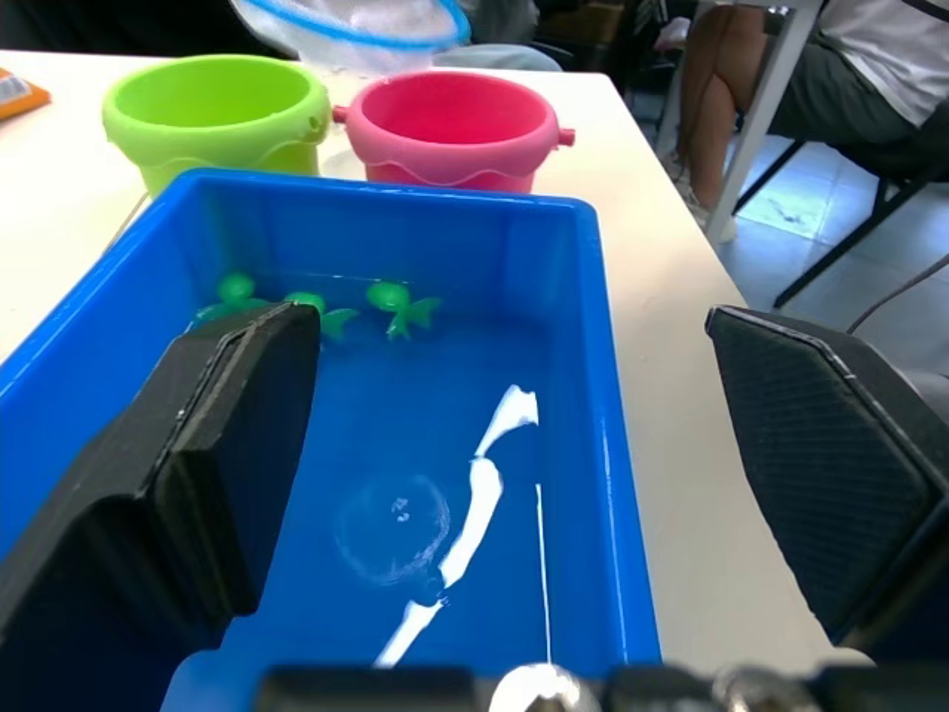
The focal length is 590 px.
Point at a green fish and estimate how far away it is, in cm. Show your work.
Location: (390, 297)
Edge pixels: (369, 302), (429, 324)
Size in the image = sqrt((429 - 369)^2 + (324 - 302)^2) = 64 px
Real size ≈ 3.1 cm
Depth = focal length * real size / size in the image = 590 * 3.1 / 64 = 28.6 cm
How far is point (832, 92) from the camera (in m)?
1.161
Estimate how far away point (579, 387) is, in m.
0.193
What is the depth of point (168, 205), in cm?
24.8
